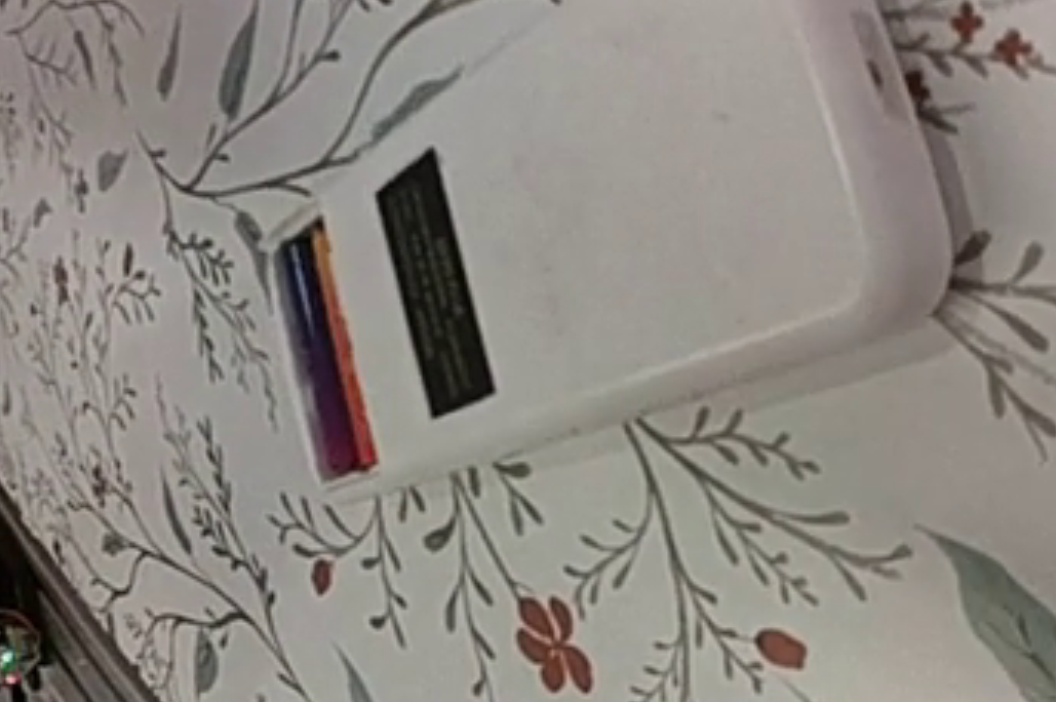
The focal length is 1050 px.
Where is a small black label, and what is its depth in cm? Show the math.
Pixel: (423, 247)
Edge pixels: (405, 171), (463, 404)
Span in the image = sqrt((463 - 405)**2 + (404 - 171)**2) = 240 px
Actual span ~ 3.6 cm
Depth = focal length * actual span / span in the image = 1050 * 3.6 / 240 = 15.8 cm
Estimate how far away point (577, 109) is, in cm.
12.8
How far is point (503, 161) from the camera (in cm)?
13.8
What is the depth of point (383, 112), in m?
0.19
